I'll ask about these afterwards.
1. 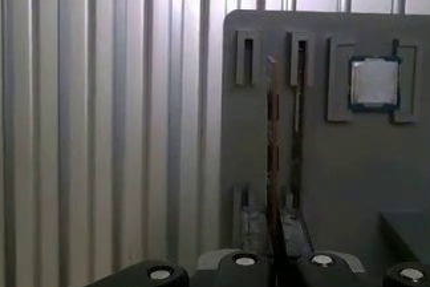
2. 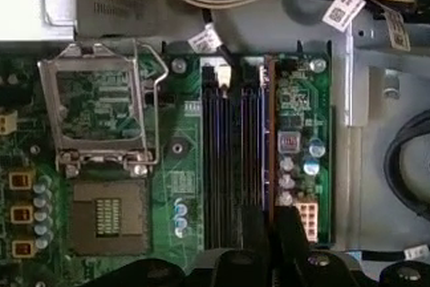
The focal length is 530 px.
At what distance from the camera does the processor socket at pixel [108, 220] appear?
27.8 centimetres.
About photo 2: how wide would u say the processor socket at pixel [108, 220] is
4.0 centimetres.
